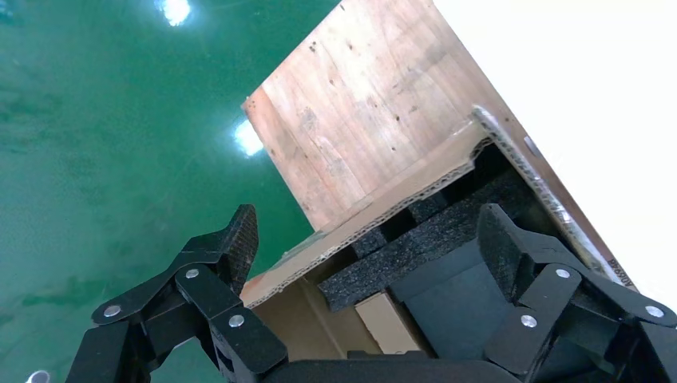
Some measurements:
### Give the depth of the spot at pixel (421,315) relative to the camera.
435 mm

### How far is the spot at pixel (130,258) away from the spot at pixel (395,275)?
402 mm

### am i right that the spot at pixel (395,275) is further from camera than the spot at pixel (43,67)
No

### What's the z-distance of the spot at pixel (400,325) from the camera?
436 mm

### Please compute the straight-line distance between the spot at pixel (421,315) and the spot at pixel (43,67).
702 mm

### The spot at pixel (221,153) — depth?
491 mm

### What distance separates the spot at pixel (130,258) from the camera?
515 mm

